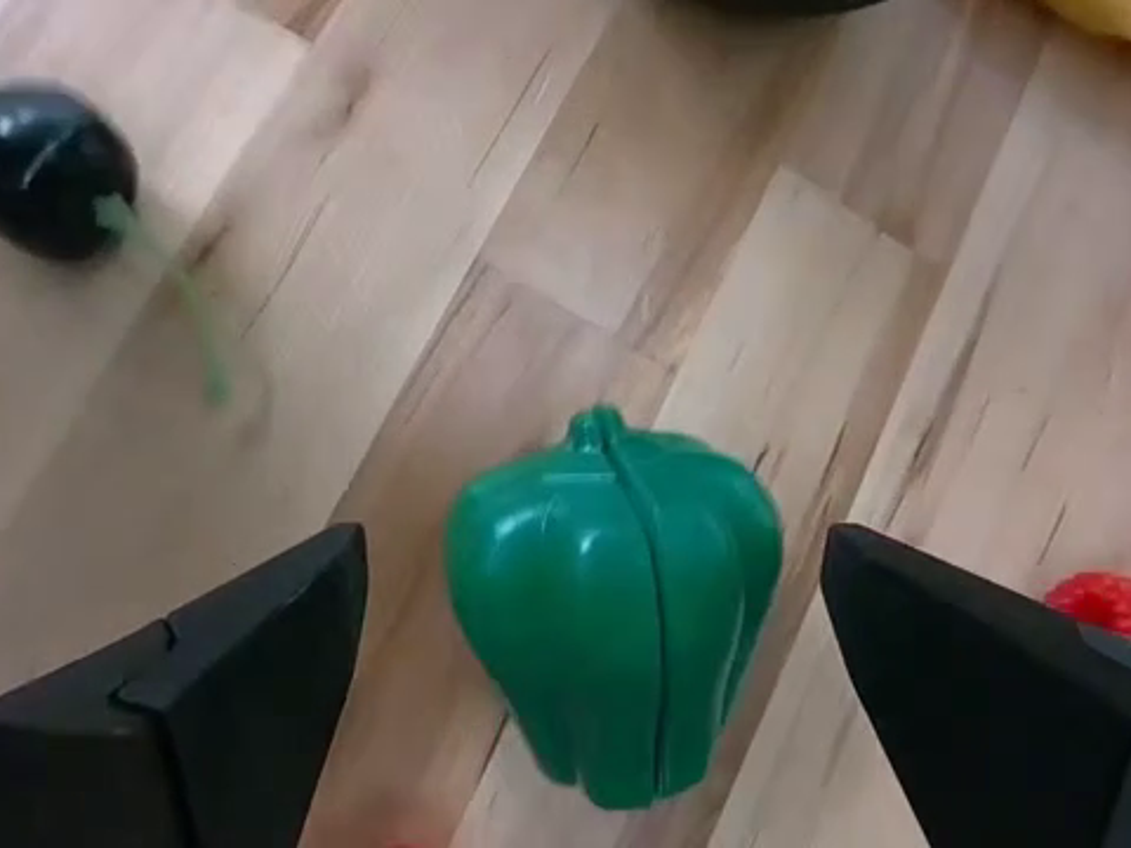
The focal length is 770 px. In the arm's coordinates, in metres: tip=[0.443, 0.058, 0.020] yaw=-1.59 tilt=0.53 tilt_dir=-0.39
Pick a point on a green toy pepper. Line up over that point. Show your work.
Green toy pepper: pixel (613, 599)
Going straight down, the gripper lands at: (612, 563)
Gap right in the image ~ -0.003 m
Gap up in the image ~ -0.004 m
Image right, in the arm's axes = (cos(yaw), sin(yaw)) = (cos(-1.59), sin(-1.59)) = (-0.019, -1.000)
Image up, in the arm's axes = (-sin(yaw), cos(yaw)) = (1.000, -0.019)
Move = gap right * image right + gap up * image up = -0.003 * (-0.019, -1.000) + (-0.004) * (1.000, -0.019) = (-0.004, 0.003) m
Goal = tip + move = (0.443, 0.058) + (-0.004, 0.003) = (0.439, 0.061) m
Distance to move = sqrt((-0.004)**2 + 0.003**2) = 0.005 m
Already lined up (within 0.02 m)? 0.005 < 0.02, so yes
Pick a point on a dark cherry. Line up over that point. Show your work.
Dark cherry: pixel (38, 166)
Going straight down, the gripper lands at: (612, 563)
Gap right in the image ~ -0.082 m
Gap up in the image ~ 0.056 m
Image right, in the arm's axes = (cos(yaw), sin(yaw)) = (cos(-1.59), sin(-1.59)) = (-0.019, -1.000)
Image up, in the arm's axes = (-sin(yaw), cos(yaw)) = (1.000, -0.019)
Move = gap right * image right + gap up * image up = -0.082 * (-0.019, -1.000) + 0.056 * (1.000, -0.019) = (0.058, 0.081) m
Goal = tip + move = (0.443, 0.058) + (0.058, 0.081) = (0.501, 0.139) m
Distance to move = sqrt(0.058**2 + 0.081**2) = 0.100 m
Already lined up (within 0.02 m)? 0.100 >= 0.02, so no
